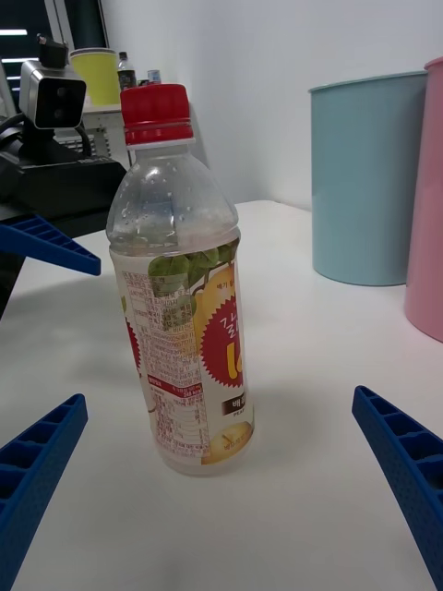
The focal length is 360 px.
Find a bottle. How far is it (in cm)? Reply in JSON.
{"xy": [173, 249], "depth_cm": 15.9}
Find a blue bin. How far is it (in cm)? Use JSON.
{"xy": [365, 150], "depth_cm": 37.3}
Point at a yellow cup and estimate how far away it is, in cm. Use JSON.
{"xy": [99, 70], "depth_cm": 147.5}
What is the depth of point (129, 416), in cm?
26.8
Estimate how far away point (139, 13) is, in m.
1.687
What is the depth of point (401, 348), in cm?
31.5
